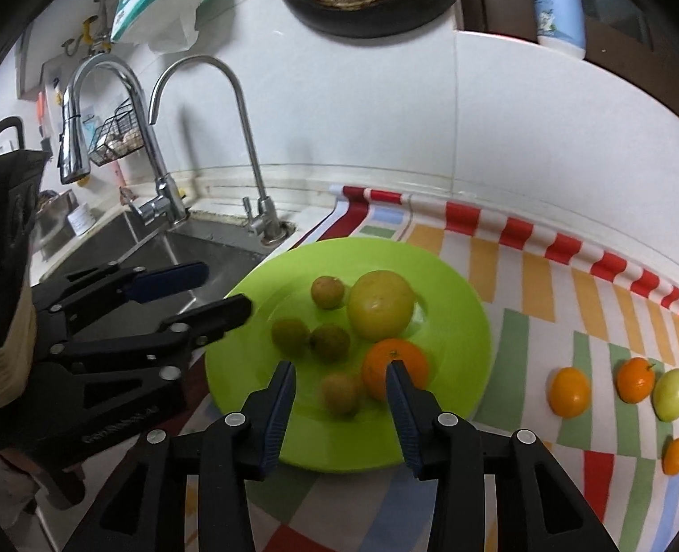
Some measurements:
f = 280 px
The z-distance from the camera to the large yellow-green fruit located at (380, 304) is 179 millimeters.
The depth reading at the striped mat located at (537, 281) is 237 millimeters.
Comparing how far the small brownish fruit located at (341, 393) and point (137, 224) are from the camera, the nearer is the small brownish fruit located at (341, 393).
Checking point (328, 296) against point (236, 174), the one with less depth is point (328, 296).
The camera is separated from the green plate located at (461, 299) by 208 millimeters.
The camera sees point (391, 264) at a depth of 259 millimeters.
